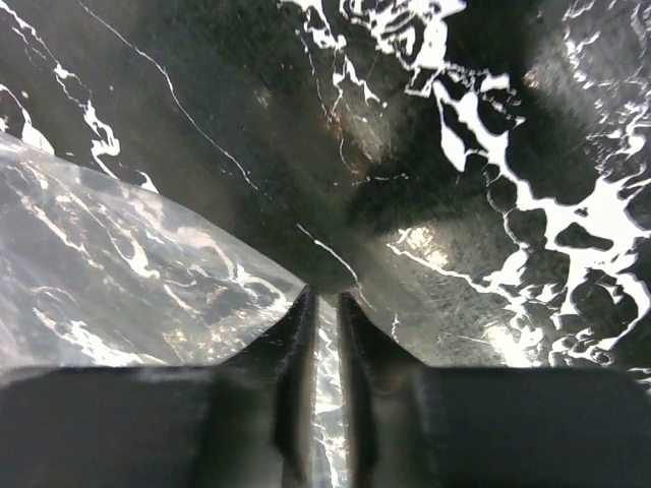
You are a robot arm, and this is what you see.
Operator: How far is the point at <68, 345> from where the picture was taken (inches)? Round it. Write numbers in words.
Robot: Twelve inches
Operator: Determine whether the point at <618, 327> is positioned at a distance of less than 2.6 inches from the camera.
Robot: Nope
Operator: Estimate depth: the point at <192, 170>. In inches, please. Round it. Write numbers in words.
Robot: Seven inches
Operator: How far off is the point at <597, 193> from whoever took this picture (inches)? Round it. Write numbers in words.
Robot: Five inches
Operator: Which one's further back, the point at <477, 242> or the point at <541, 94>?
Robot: The point at <477, 242>
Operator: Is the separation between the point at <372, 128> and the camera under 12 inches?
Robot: Yep
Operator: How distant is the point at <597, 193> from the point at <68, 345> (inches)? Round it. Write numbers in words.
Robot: Fourteen inches
